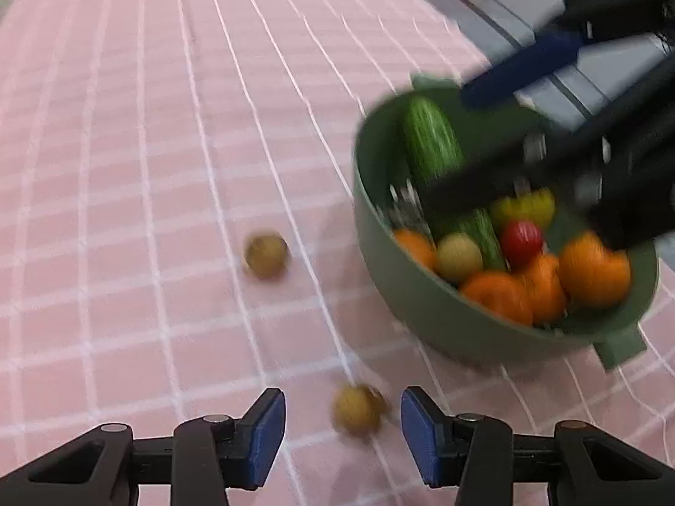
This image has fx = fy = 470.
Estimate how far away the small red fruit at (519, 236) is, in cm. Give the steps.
Real span: about 2.6 cm
Edges: (512, 221), (531, 261)
Span in the image = sqrt((531 - 512)^2 + (261 - 221)^2) = 44 px
Distance from the camera = focal length * real span / span in the image = 470 * 2.6 / 44 = 27.8 cm
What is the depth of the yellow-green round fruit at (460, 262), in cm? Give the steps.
Real span: about 2.5 cm
Edges: (444, 238), (470, 277)
Span in the image = sqrt((470 - 444)^2 + (277 - 238)^2) = 47 px
Distance from the camera = focal length * real span / span in the image = 470 * 2.5 / 47 = 25.0 cm
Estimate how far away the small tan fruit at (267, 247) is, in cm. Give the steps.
Real span: about 2.7 cm
Edges: (267, 231), (267, 279)
Span in the image = 279 - 231 = 48 px
Distance from the camera = focal length * real span / span in the image = 470 * 2.7 / 48 = 26.4 cm
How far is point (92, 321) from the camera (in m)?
0.239
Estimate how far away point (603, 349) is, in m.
0.192
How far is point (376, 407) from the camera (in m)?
0.228
